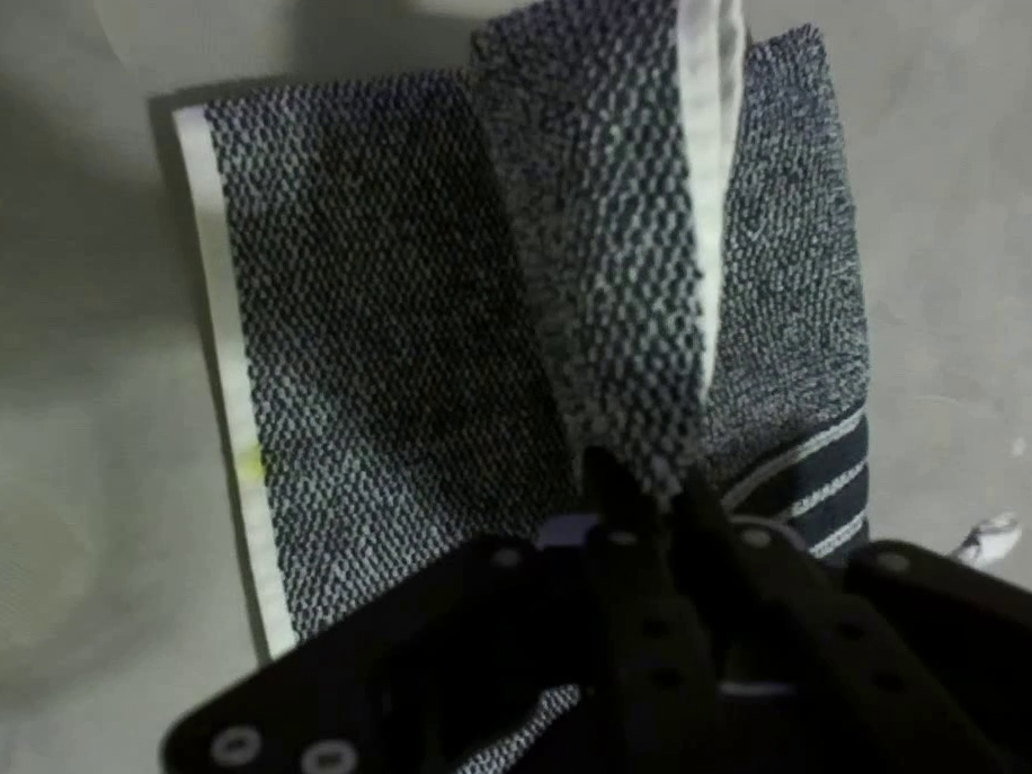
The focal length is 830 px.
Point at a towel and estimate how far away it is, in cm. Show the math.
Location: (491, 308)
Edge pixels: (219, 362), (856, 248)
Size in pixels = √((856 − 219)² + (362 − 248)²) = 647 px
True size ≈ 22.6 cm
Depth = focal length × true size ÷ size in pixels = 830 × 22.6 ÷ 647 = 29.0 cm
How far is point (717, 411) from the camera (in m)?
0.291
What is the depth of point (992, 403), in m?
0.373
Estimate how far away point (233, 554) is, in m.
0.260
